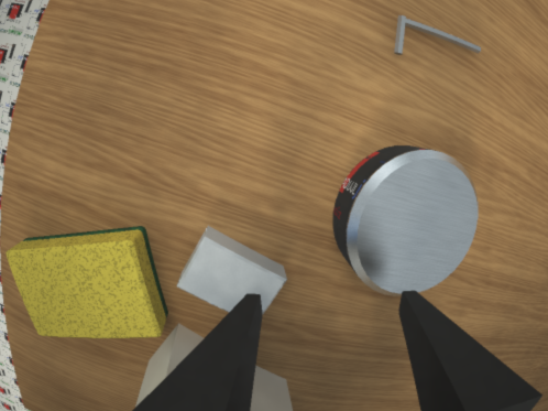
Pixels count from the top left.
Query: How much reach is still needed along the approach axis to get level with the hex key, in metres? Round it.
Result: 0.07 m.
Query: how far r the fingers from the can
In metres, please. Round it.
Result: 0.06 m.
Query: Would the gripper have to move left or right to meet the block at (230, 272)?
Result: Left.
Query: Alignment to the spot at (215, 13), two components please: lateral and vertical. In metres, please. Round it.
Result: 0.06 m to the left and 0.14 m up.
